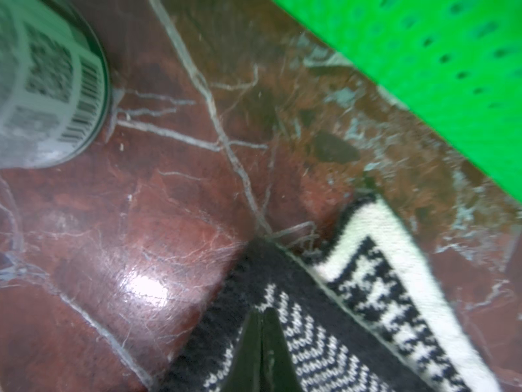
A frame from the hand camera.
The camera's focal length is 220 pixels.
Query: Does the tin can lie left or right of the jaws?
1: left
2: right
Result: 1: left
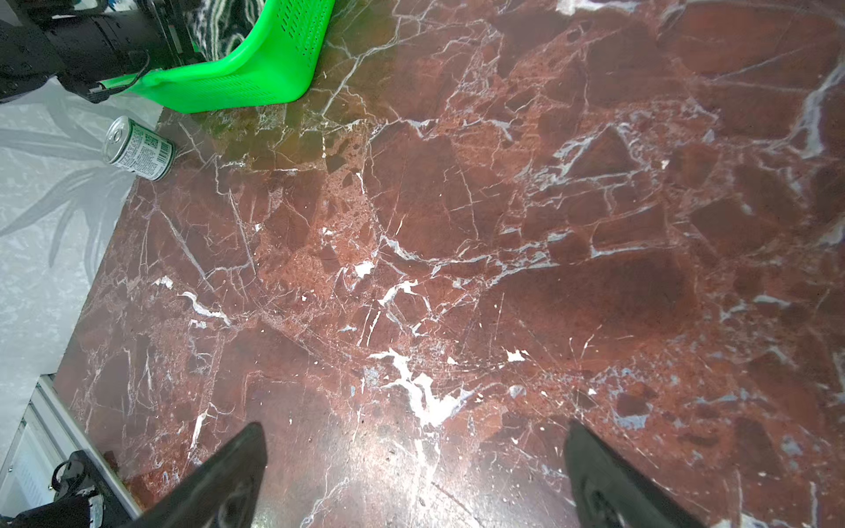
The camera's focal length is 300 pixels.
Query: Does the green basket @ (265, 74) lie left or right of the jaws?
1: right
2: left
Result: 2: left
